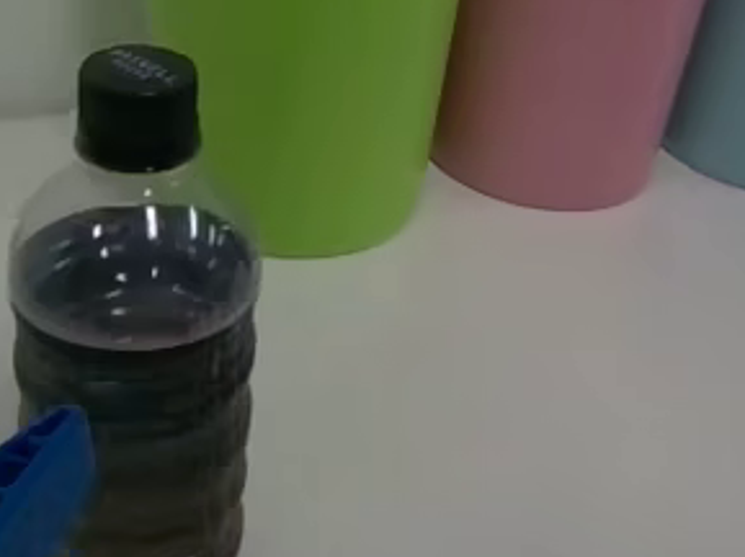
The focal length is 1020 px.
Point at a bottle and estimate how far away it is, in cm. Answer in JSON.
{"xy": [122, 282], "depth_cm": 26.2}
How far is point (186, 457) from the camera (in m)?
0.29
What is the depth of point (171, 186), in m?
0.27
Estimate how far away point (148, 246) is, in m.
0.27
